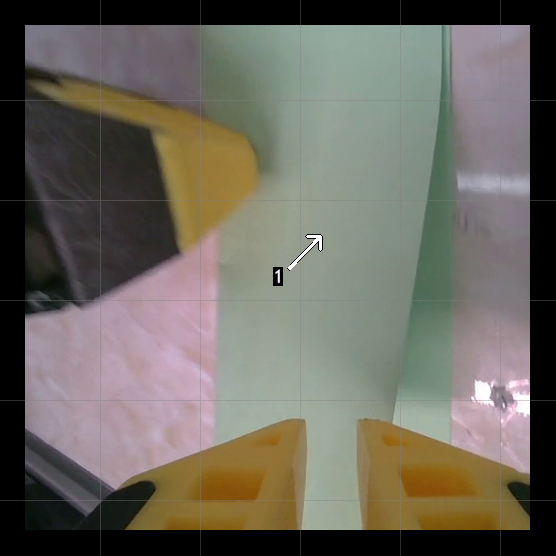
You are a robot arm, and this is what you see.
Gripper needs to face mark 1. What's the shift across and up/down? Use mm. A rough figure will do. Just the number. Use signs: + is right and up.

(-4, 23)

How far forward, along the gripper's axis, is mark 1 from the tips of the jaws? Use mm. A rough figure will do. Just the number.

72

